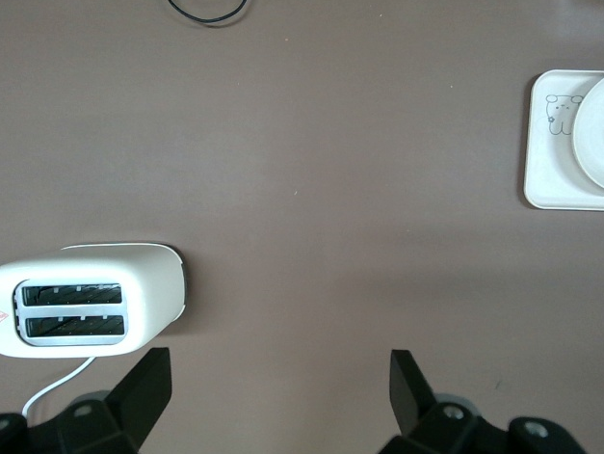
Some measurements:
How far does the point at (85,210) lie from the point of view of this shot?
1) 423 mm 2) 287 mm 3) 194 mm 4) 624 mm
4
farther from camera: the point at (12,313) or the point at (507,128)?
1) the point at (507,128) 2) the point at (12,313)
1
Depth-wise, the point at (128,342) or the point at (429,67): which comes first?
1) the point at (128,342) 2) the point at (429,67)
1
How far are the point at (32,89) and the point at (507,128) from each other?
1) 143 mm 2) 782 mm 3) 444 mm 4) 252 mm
2
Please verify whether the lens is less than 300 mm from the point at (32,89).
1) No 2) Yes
1
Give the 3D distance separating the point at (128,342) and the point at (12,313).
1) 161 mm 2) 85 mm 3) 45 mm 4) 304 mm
1
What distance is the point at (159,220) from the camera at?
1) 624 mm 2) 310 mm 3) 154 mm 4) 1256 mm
1
